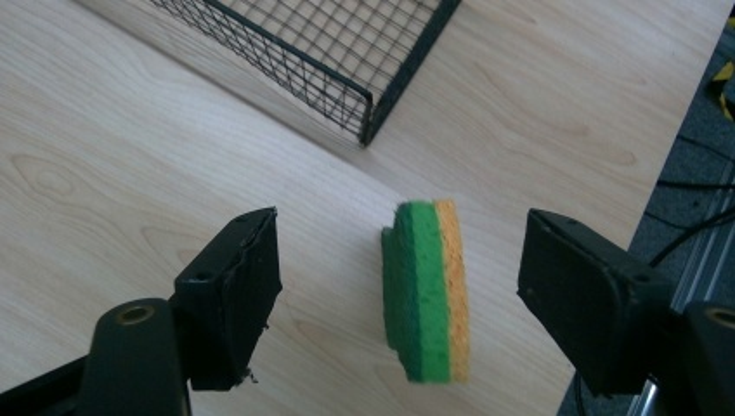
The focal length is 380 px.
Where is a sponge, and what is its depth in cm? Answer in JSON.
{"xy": [423, 293], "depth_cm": 15.0}
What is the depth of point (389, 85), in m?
0.258
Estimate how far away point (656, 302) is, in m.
0.064
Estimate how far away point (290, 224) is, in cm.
25.2
